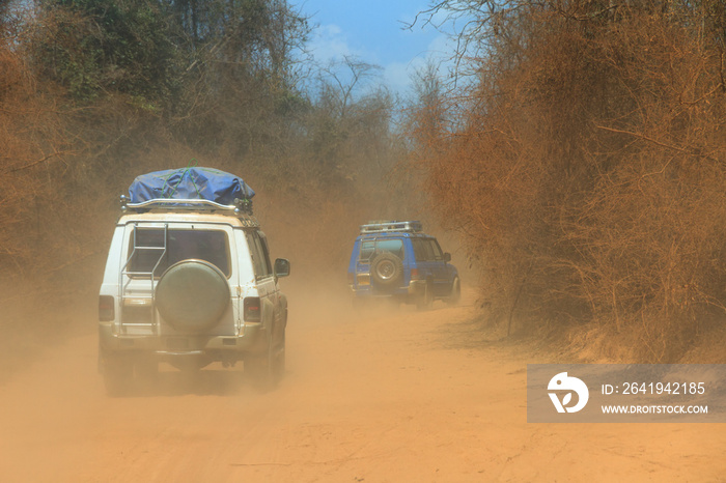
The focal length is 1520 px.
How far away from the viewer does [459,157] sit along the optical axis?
22578 millimetres

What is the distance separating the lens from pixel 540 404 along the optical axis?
574 inches

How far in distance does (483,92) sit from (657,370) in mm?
6913

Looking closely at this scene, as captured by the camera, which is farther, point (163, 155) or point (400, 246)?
point (163, 155)

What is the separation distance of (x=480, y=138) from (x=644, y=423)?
9.83 metres

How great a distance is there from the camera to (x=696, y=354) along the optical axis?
15.9 metres

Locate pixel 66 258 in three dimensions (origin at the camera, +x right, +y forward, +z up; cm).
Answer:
(-567, 2919, -33)

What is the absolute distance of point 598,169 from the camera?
18812 mm

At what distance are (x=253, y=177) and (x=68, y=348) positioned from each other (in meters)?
28.2

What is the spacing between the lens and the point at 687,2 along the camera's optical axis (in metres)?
18.0

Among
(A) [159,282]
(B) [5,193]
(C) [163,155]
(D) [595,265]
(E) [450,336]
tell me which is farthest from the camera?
(C) [163,155]

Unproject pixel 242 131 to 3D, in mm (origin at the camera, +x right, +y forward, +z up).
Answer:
(-4547, 57312, 4157)

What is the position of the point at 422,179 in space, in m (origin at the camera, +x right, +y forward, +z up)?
(0.99, 25.25, 1.02)

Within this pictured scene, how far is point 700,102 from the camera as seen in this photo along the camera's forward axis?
627 inches

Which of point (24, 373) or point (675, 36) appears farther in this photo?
point (24, 373)

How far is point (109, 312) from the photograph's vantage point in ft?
52.8

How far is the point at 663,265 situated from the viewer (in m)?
15.9

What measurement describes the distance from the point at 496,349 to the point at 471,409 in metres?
8.78

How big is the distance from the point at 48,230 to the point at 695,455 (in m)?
19.4

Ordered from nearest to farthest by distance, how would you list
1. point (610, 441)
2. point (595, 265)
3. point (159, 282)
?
1. point (610, 441)
2. point (159, 282)
3. point (595, 265)

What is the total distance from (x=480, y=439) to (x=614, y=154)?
7.64 metres

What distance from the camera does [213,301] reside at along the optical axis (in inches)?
620

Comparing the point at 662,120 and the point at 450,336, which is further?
the point at 450,336
